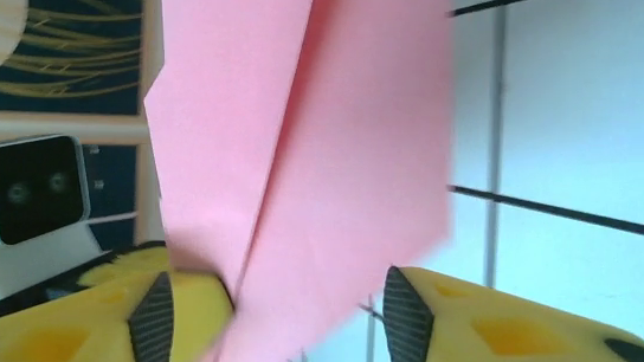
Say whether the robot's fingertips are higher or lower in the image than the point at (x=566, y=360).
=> Higher.
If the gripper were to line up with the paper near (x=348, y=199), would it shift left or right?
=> Right.
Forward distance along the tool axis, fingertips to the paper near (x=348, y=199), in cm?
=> 3.9 centimetres.
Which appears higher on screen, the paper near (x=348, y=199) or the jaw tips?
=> The paper near (x=348, y=199).
